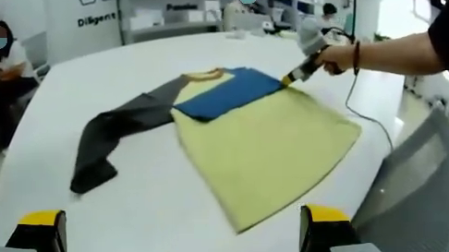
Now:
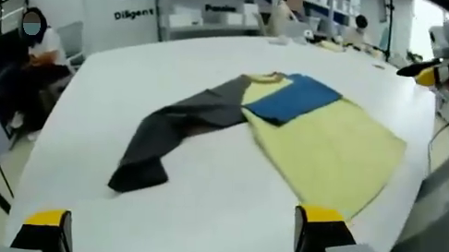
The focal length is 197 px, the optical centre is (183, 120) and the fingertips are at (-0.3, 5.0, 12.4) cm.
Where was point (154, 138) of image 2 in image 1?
[97, 142]
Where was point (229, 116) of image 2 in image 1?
[157, 117]
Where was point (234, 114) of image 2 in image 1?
[162, 115]
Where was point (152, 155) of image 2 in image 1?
[99, 157]
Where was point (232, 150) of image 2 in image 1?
[160, 147]
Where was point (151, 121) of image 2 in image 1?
[92, 126]
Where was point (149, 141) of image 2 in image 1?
[93, 145]
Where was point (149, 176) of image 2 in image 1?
[105, 173]
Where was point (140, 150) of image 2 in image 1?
[88, 153]
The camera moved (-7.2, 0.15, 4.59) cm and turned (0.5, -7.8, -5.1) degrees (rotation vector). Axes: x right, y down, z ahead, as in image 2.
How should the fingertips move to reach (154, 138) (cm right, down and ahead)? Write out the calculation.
Match in image 1: (97, 142)
Lens distortion: too large to triangulate
Depth by eye ≈ 30.0 cm
Right of the camera ≈ -4.4 cm
Down from the camera ≈ 2.9 cm
From the fingertips = (right, down, depth) - fingertips = (-4.4, 2.9, 30.0) - (-0.3, 5.0, 12.4) = (-4.1, -2.1, 17.6) cm
Is that point where the fingertips would close? no
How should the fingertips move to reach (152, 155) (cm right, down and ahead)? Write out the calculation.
Match in image 1: (99, 157)
Lens distortion: too large to triangulate
Depth by eye ≈ 27.0 cm
Right of the camera = (x - centre x) × depth / focal length = (152 - 183) × 27.0 / 197 = -4.2 cm
Down from the camera = (y - centre y) × depth / focal length = (155 - 120) × 27.0 / 197 = 4.8 cm
From the fingertips = (right, down, depth) - fingertips = (-4.2, 4.8, 27.0) - (-0.3, 5.0, 12.4) = (-3.9, -0.2, 14.6) cm
Is that point where the fingertips would close? no
